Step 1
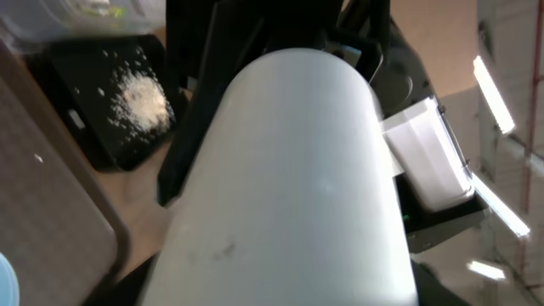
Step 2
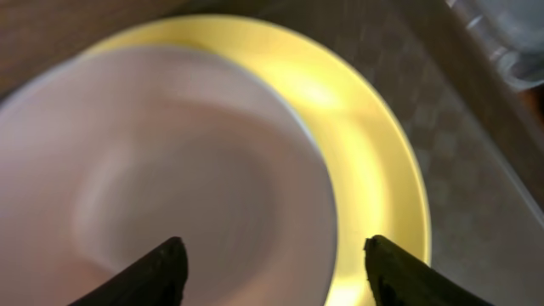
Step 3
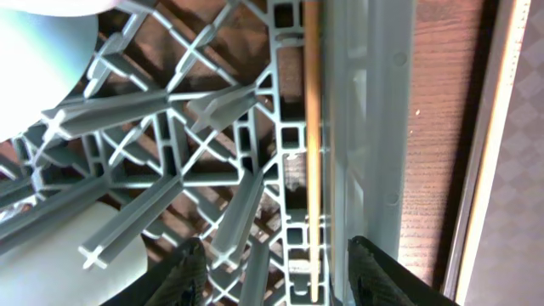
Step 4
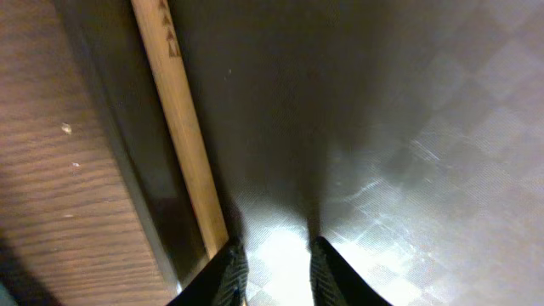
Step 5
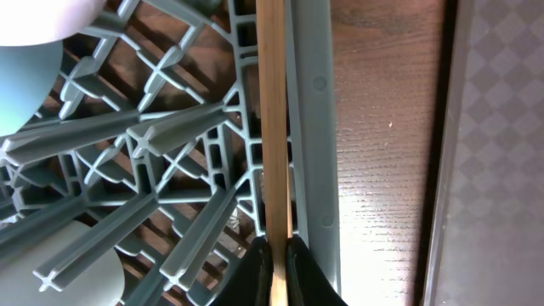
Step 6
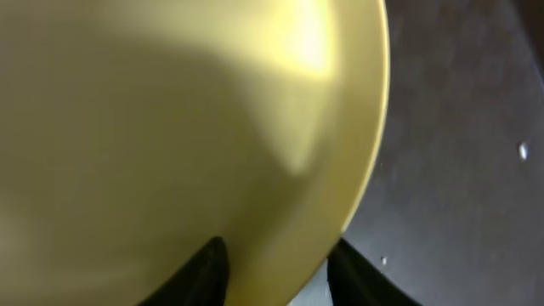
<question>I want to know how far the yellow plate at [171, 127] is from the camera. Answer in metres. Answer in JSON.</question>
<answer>{"answer_m": 0.089}</answer>
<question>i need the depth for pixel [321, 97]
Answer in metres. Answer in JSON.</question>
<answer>{"answer_m": 0.093}</answer>
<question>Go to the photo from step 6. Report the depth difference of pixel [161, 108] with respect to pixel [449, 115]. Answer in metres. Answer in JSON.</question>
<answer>{"answer_m": -0.026}</answer>
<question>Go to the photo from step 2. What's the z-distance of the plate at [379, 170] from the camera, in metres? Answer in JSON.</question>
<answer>{"answer_m": 0.131}</answer>
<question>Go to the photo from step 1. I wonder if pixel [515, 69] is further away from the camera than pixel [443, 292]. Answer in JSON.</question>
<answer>{"answer": true}</answer>
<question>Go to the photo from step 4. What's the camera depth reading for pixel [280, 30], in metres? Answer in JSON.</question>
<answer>{"answer_m": 0.073}</answer>
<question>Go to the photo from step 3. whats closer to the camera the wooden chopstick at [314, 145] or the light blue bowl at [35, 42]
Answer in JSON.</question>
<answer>{"answer": "light blue bowl"}</answer>
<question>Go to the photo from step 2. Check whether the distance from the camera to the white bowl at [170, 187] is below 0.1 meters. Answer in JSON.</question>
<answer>{"answer": false}</answer>
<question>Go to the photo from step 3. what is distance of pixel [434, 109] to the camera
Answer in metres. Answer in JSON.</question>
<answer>{"answer_m": 0.169}</answer>
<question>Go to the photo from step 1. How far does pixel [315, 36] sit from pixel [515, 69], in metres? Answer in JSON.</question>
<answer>{"answer_m": 3.883}</answer>
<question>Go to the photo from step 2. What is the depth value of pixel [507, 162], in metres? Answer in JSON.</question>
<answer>{"answer_m": 0.145}</answer>
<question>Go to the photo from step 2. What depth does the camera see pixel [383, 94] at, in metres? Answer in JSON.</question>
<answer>{"answer_m": 0.149}</answer>
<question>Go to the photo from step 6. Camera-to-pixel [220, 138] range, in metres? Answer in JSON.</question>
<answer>{"answer_m": 0.092}</answer>
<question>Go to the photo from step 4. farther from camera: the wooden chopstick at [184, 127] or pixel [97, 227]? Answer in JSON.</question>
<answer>{"answer": "pixel [97, 227]"}</answer>
